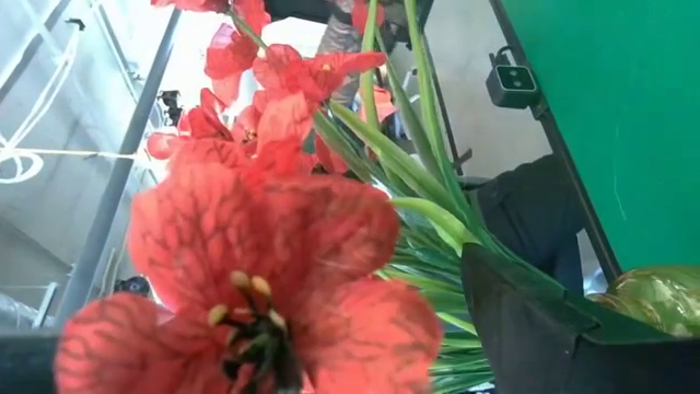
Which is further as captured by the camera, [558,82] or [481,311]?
[558,82]

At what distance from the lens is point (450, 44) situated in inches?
103.24

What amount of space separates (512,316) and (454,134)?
2567 mm

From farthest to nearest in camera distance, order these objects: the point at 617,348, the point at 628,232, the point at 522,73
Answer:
the point at 522,73
the point at 628,232
the point at 617,348

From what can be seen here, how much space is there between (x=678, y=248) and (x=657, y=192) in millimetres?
46

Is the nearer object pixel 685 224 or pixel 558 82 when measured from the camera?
pixel 685 224

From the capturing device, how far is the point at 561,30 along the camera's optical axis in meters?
0.393

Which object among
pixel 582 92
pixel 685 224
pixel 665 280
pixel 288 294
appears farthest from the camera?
pixel 582 92

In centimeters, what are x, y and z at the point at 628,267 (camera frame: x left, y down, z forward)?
(-23.7, 5.9, 30.4)

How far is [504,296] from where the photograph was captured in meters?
0.080

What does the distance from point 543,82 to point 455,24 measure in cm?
246.5

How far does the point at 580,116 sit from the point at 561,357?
376 mm

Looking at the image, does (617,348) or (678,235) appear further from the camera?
(678,235)

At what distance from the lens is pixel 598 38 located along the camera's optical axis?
34.4 cm

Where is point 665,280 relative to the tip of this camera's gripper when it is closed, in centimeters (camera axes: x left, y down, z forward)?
(-14.6, 2.3, 6.8)

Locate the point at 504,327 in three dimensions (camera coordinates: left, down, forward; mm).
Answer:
(-34, 29, 81)

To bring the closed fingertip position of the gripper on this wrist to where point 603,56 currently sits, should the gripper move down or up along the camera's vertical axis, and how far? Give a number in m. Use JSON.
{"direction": "up", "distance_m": 0.156}

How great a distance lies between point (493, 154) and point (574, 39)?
1.721 m

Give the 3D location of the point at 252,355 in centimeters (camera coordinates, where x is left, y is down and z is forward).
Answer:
(1.8, 2.7, 6.1)

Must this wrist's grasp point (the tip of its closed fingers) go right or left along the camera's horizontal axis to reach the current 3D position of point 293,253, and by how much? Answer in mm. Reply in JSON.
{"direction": "left", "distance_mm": 23}

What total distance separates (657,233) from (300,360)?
0.330 metres

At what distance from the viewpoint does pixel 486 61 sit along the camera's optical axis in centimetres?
212.0

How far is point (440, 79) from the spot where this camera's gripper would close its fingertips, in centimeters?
291.9

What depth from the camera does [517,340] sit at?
0.247 feet

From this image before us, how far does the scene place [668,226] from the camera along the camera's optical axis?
27.4 cm

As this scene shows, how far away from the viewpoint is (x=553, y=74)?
1.316 feet

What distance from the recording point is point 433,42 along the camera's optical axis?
2.964 meters
